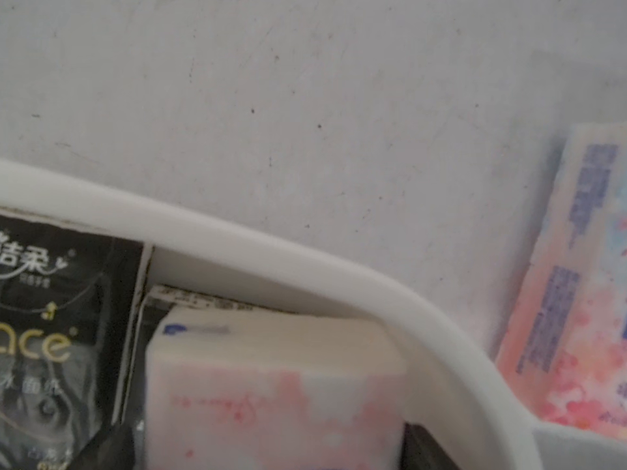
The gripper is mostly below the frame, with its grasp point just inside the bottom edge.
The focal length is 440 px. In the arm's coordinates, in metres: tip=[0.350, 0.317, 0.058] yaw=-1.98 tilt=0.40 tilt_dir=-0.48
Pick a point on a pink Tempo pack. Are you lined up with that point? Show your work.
Pink Tempo pack: at (269, 378)
Going straight down, the gripper lands at: (268, 450)
Offset right in the picture ≈ -0.001 m
Offset up in the picture ≈ 0.023 m
Picture right, in the arm's axes = (cos(yaw), sin(yaw)) = (cos(-1.98), sin(-1.98)) = (-0.398, -0.917)
Picture up, in the arm's axes = (-sin(yaw), cos(yaw)) = (0.917, -0.398)
Move = offset right · picture right + offset up · picture up = -0.001 · (-0.398, -0.917) + 0.023 · (0.917, -0.398) = (0.021, -0.008) m
New position = tip + move = (0.350, 0.317) + (0.021, -0.008) = (0.371, 0.309) m
Distance to move = √(0.021² + (-0.008)²) = 0.022 m
Lined up (within 0.02 m)? 0.022 ≥ 0.02, so no
